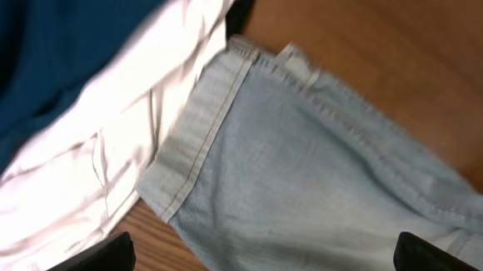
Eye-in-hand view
how far left or right do the fingers have to go to be in line with the white garment at [69, 195]
[mm] Digits only. Use signs: + is right.

-142

